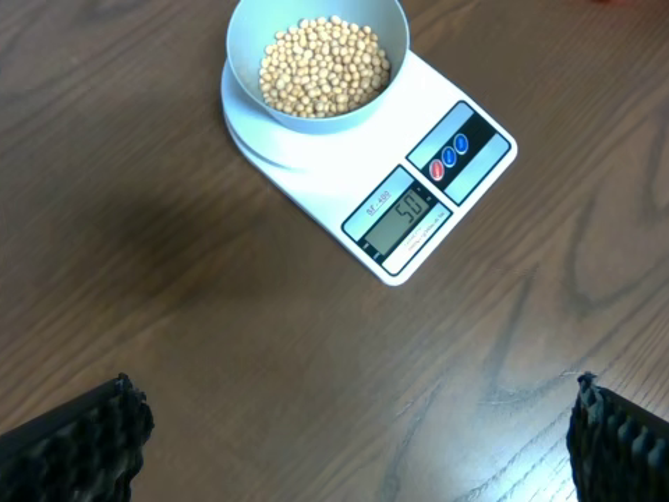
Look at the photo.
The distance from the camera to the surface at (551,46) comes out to 15.0 inches.
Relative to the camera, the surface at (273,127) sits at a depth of 13.1 inches.
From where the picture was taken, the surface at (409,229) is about 13.2 inches away.
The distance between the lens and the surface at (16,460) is 2.6 inches.
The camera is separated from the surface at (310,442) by 12.7 inches.
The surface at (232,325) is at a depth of 13.6 inches.
